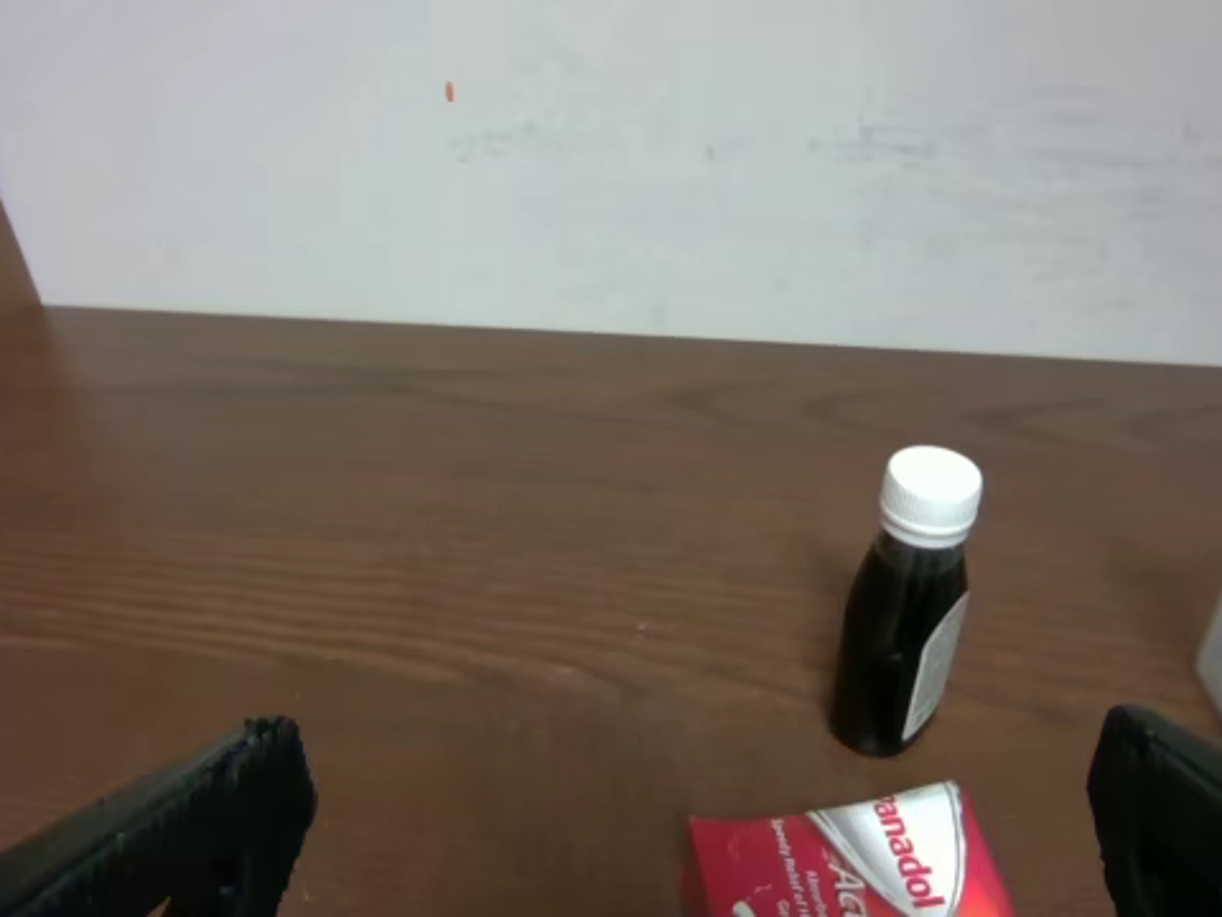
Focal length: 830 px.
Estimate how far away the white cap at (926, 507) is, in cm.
26.8
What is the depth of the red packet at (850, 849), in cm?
23.5
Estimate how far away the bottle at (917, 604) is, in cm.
27.7
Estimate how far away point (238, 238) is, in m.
0.605
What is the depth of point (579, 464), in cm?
46.9
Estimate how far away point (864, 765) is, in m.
0.298
